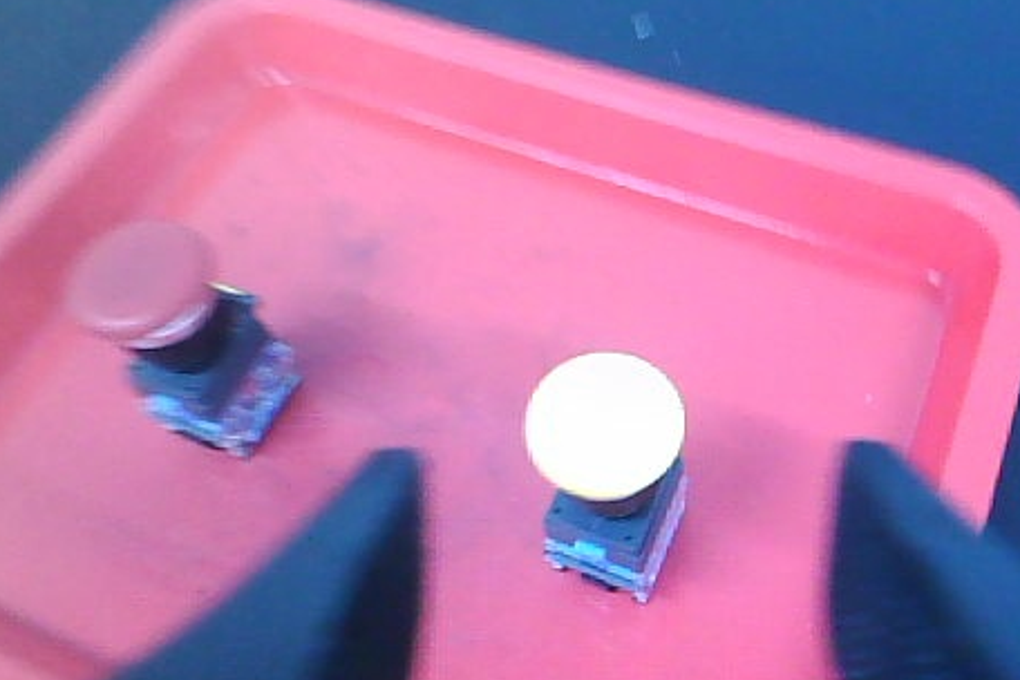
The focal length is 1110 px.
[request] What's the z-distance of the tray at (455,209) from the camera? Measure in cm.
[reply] 42 cm
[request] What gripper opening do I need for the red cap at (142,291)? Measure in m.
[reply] 0.04 m
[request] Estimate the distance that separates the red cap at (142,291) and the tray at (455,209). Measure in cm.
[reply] 13 cm
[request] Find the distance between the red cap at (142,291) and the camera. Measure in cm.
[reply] 30 cm
